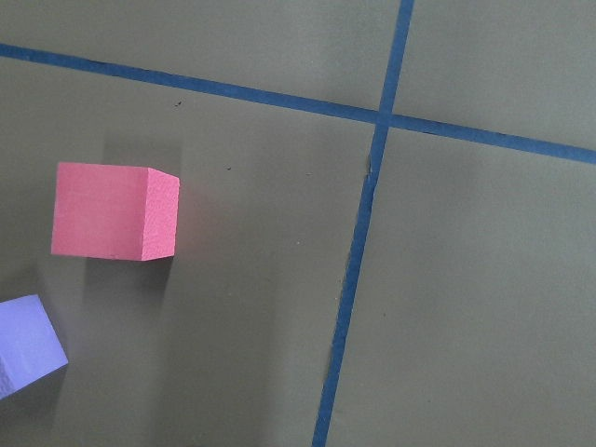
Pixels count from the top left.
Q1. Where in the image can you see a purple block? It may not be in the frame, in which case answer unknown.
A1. [28, 340]

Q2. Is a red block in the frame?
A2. Yes

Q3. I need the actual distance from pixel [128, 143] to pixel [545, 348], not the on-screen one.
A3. Approx. 35.4 cm

